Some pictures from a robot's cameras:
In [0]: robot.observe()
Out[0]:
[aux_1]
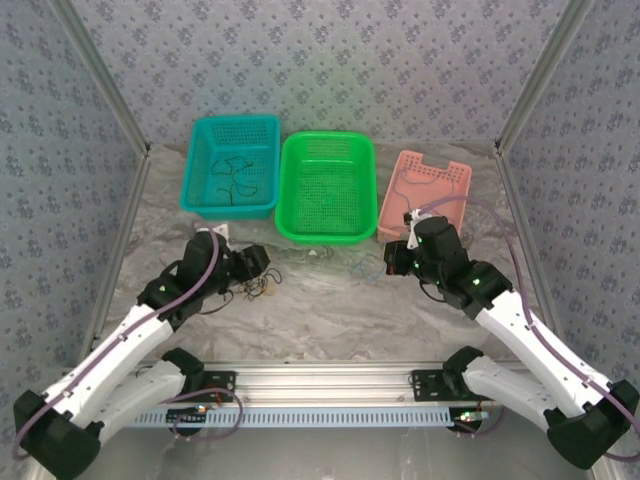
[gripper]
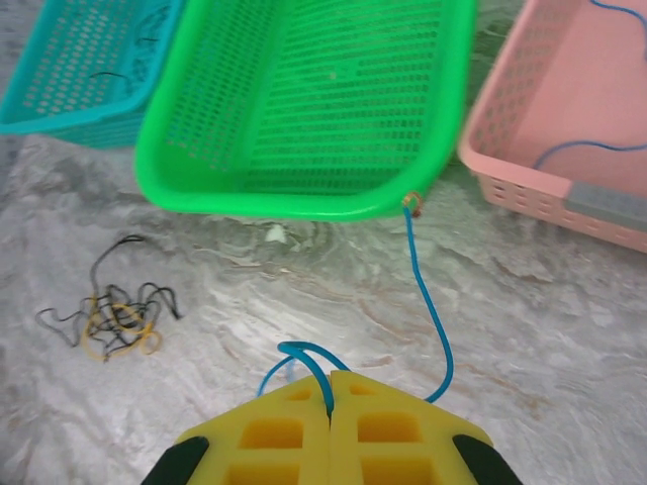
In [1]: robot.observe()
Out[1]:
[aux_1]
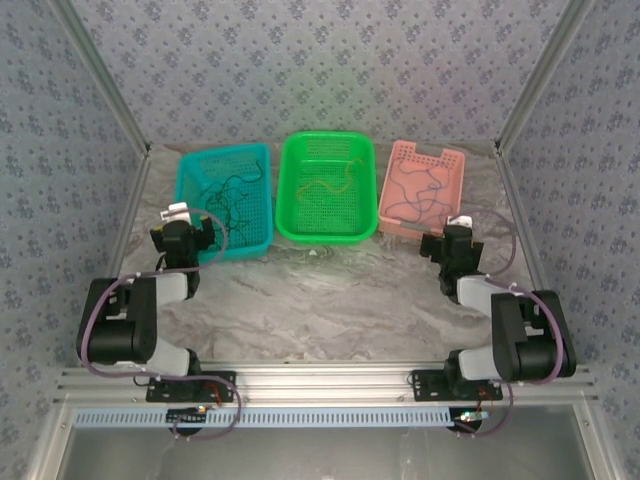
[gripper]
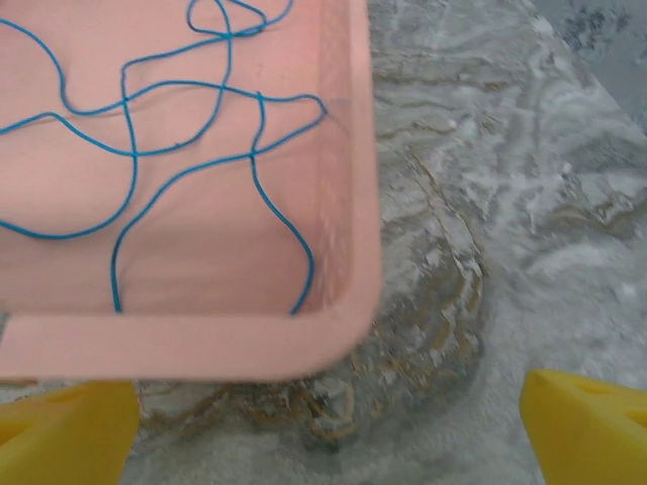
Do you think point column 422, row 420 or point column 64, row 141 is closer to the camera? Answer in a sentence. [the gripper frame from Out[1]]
Point column 422, row 420 is nearer.
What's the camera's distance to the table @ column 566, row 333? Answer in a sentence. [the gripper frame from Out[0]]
It's 249 mm away.
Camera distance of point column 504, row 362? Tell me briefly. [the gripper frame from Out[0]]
About 259 mm.
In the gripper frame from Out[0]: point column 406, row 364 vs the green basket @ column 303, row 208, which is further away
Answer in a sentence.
Point column 406, row 364, it's more distant.
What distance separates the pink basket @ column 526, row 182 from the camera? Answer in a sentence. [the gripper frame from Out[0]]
It's about 208 mm away.
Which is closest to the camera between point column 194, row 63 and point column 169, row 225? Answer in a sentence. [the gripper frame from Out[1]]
Point column 169, row 225 sits closer.
